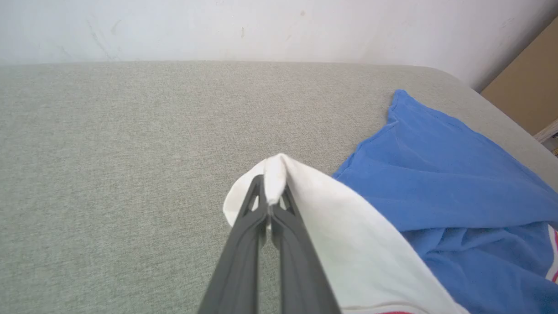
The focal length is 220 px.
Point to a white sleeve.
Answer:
[314,219]

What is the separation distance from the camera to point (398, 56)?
0.651m

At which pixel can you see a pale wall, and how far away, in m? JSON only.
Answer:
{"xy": [214, 23], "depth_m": 0.419}

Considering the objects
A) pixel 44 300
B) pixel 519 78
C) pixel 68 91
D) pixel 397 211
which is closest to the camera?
pixel 44 300

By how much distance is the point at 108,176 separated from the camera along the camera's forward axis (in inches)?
6.92

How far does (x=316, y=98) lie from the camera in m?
0.292

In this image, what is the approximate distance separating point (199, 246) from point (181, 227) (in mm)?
19

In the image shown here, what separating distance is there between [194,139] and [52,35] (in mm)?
375

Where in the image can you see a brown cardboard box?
(534, 82)

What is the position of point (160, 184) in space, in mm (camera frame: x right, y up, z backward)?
(-95, -22, -180)

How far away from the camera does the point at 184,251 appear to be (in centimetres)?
15.4

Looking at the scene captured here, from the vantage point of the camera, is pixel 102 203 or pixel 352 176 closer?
pixel 102 203

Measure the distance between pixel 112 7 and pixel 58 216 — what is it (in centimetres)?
36.8

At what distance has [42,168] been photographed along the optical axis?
0.563ft

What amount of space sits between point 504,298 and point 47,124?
0.421 metres

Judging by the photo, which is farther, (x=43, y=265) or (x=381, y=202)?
(x=381, y=202)

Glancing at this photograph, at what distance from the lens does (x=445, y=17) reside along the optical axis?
0.585 metres

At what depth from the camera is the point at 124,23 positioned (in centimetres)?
37.0

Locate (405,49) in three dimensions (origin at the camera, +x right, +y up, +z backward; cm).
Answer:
(36.7, 31.1, -63.9)

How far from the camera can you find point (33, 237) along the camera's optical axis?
5.52 inches
